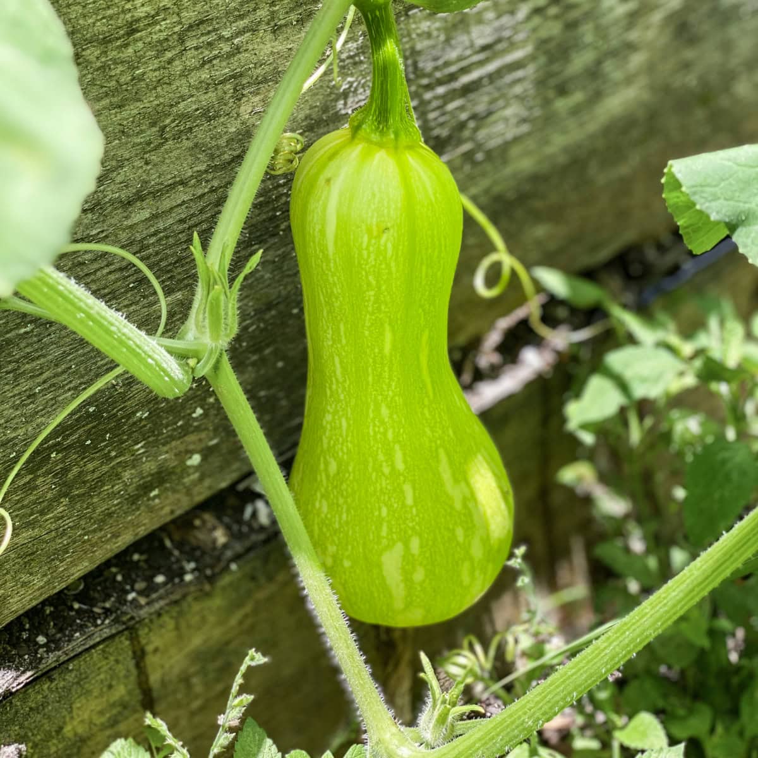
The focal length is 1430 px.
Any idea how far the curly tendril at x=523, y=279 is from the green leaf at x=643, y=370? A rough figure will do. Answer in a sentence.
A string stretched from the curly tendril at x=523, y=279 to the green leaf at x=643, y=370 would measure 4 inches.
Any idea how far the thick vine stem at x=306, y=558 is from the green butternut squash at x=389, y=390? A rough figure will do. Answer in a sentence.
A string stretched from the thick vine stem at x=306, y=558 to the green butternut squash at x=389, y=390 would measure 3 inches.
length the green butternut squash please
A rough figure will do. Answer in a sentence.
The real-world length of the green butternut squash comes to approximately 8 inches.
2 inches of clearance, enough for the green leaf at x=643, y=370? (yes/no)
Yes
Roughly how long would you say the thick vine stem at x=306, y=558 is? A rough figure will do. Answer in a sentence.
The object referred to as the thick vine stem at x=306, y=558 is roughly 6 inches long.
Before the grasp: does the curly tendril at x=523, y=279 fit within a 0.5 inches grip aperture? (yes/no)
No
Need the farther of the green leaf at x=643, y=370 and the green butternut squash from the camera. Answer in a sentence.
Comparing how far the green leaf at x=643, y=370 and the green butternut squash are from the camera, the farther is the green leaf.
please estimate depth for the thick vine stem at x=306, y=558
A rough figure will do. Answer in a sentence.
The z-distance from the camera to the thick vine stem at x=306, y=558 is 21 inches.
